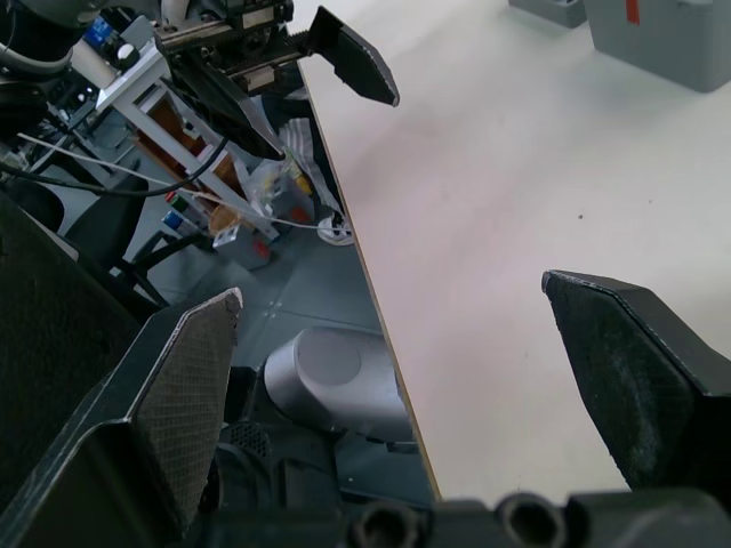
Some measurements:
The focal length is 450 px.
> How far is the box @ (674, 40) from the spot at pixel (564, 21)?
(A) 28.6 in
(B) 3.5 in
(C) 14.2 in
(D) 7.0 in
(B) 3.5 in
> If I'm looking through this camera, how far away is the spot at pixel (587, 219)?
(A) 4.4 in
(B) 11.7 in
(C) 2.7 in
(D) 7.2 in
(D) 7.2 in
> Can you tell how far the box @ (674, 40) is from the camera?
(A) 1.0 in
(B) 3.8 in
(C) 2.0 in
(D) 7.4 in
(D) 7.4 in
